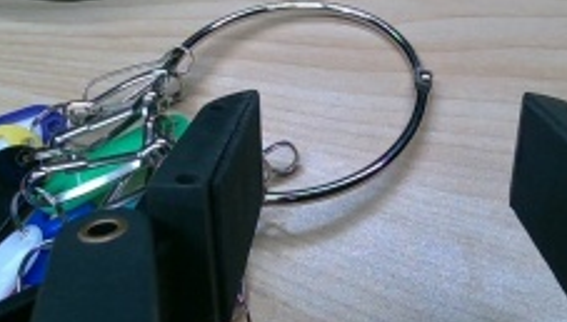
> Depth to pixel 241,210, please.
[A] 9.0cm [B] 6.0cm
A
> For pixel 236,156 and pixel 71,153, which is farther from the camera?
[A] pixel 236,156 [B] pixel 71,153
B
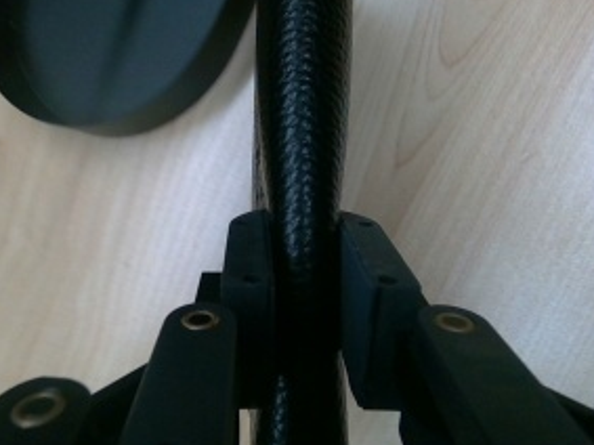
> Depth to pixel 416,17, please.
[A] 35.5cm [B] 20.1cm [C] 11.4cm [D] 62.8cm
B
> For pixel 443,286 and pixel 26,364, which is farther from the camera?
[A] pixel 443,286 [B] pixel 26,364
B
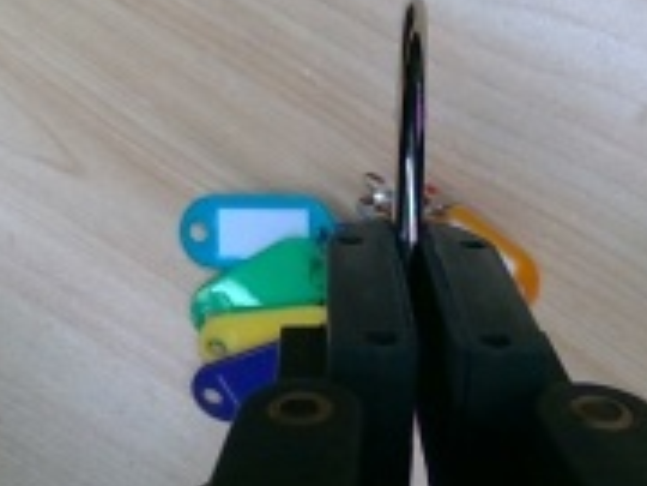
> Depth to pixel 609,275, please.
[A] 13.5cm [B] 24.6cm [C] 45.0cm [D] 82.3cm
B
